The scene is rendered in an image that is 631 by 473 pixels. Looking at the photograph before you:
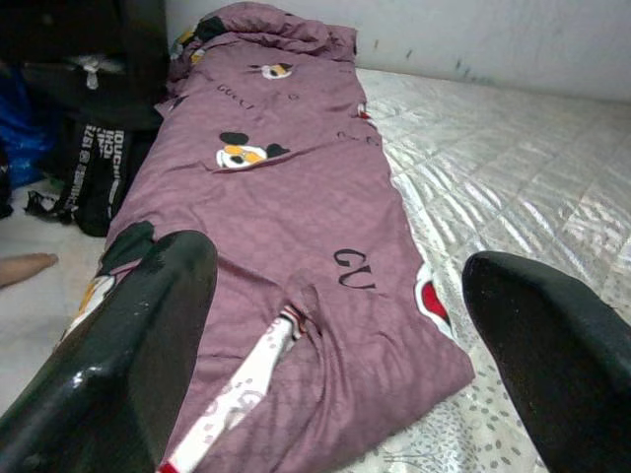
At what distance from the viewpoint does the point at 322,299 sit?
0.401 meters

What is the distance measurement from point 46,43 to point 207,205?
2.340 ft

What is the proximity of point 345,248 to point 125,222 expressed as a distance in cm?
30.6

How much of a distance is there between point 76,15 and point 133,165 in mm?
347

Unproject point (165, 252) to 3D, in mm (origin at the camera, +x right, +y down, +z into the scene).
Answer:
(-32, 4, 84)

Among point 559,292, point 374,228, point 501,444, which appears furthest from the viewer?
point 374,228

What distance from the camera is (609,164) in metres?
0.994

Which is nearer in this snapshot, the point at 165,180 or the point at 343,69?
the point at 165,180

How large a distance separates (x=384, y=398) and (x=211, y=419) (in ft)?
0.465

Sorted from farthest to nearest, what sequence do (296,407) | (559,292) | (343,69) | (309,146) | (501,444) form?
1. (343,69)
2. (309,146)
3. (501,444)
4. (296,407)
5. (559,292)

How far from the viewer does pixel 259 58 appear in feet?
3.739

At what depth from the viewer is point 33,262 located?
3.136ft

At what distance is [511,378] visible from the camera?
3.23 inches

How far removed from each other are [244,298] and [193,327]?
354mm

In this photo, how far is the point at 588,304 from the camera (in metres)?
0.069

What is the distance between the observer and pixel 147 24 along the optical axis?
3.470 ft

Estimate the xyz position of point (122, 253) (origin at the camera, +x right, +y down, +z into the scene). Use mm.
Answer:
(-242, 23, 491)

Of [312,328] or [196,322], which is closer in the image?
[196,322]

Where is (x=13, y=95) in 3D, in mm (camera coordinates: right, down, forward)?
(-818, -377, 1067)

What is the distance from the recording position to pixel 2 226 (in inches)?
42.04

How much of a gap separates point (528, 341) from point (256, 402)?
25.4cm

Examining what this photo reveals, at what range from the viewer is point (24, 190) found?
1.175 meters
